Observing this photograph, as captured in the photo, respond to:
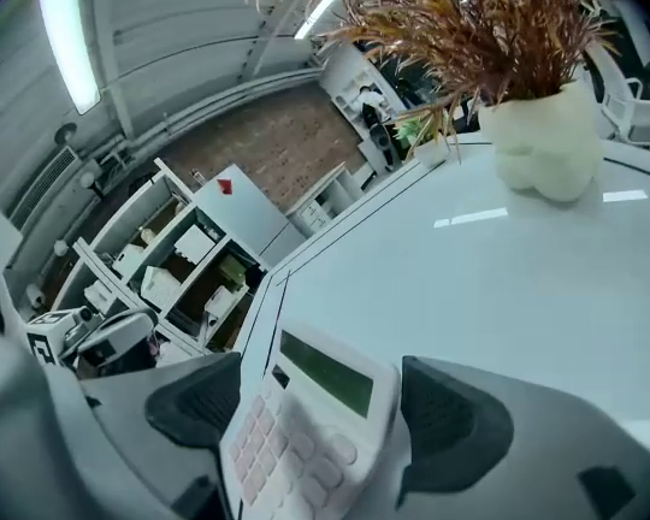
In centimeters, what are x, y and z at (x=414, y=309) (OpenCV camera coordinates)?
(6.8, 3.7, 12.7)

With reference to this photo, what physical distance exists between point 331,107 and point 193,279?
418.9 centimetres

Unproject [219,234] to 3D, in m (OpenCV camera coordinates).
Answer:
(-1.019, -0.259, 1.611)

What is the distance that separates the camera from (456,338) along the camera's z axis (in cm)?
9.1

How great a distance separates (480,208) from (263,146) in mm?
3028

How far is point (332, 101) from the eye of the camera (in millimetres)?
3260

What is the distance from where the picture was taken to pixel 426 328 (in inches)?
4.36

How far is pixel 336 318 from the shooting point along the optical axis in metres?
0.180

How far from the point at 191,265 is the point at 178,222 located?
0.703 metres

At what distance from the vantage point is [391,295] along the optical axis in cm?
15.4

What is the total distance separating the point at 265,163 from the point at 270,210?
115.9cm

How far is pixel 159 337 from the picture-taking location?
1.201 metres

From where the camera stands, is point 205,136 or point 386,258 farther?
point 205,136

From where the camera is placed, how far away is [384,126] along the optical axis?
2582 mm

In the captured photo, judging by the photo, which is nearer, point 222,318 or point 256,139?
point 222,318

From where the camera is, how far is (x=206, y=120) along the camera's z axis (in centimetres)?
192.9

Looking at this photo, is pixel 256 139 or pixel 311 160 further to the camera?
pixel 311 160
